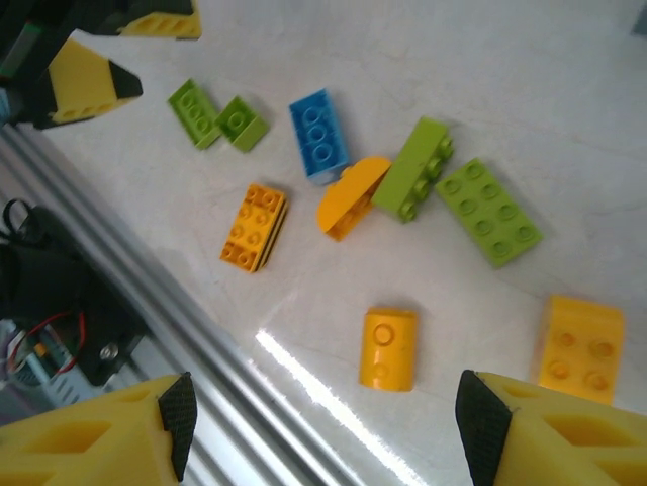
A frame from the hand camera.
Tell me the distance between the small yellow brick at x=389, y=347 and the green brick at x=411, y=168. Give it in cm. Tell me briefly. Around 11.0 centimeters.
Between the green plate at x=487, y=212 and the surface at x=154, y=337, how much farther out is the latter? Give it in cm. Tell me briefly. Estimated 9.5 centimeters.
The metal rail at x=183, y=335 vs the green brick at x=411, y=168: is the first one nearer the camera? no
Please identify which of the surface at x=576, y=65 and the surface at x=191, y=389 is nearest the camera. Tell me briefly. Looks like the surface at x=191, y=389.
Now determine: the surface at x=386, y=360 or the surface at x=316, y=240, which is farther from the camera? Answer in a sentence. The surface at x=316, y=240 is further away.
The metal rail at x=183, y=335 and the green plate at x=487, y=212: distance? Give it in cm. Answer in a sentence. The distance is about 24.7 centimeters.
